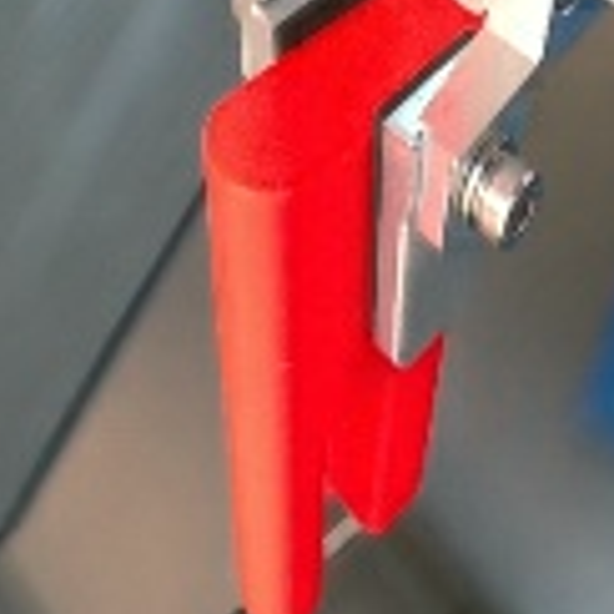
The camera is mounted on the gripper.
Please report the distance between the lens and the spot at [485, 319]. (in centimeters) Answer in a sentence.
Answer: Along the camera's viewing axis, the spot at [485, 319] is 43.3 cm out.
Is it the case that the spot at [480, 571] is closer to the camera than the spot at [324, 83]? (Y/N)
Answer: N
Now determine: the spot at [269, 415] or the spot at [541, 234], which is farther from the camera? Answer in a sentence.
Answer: Of the spot at [269, 415] and the spot at [541, 234], the one sitting further away is the spot at [541, 234].
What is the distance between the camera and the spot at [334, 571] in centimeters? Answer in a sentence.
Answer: The photo places the spot at [334, 571] at a depth of 43.9 cm.
